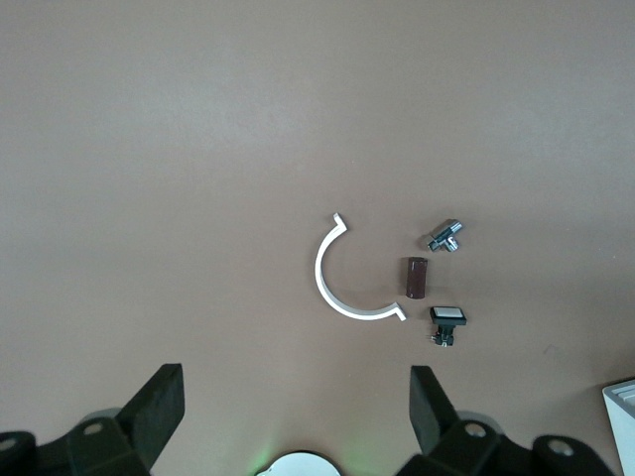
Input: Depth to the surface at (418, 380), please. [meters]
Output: 0.141 m
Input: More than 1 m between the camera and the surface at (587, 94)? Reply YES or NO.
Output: NO
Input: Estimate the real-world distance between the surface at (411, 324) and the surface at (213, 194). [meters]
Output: 0.383 m
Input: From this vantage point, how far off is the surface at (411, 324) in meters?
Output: 0.633 m
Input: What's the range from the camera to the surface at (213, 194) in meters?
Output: 0.610 m
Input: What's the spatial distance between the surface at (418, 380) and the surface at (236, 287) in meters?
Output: 0.530 m
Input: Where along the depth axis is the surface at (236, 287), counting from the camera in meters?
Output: 0.641 m
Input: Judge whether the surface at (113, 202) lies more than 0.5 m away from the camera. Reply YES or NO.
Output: YES
